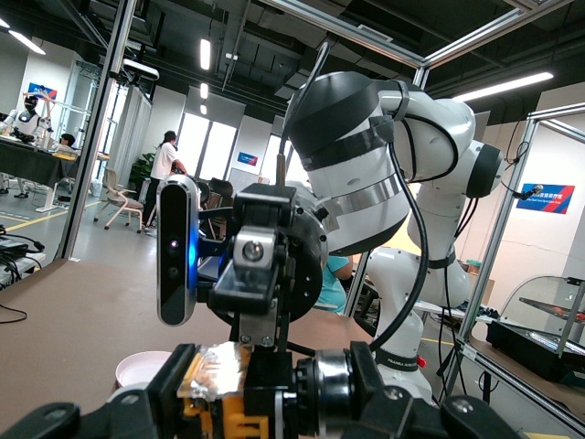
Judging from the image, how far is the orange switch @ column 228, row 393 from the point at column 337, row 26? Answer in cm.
They're about 156 centimetres apart.
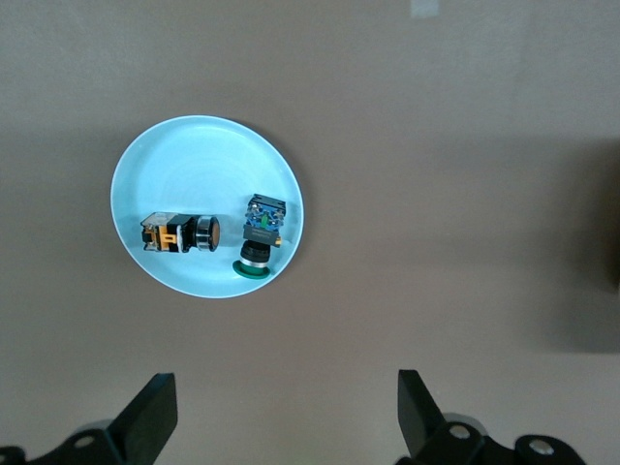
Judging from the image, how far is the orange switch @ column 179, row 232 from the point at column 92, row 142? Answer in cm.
They're about 12 centimetres apart.
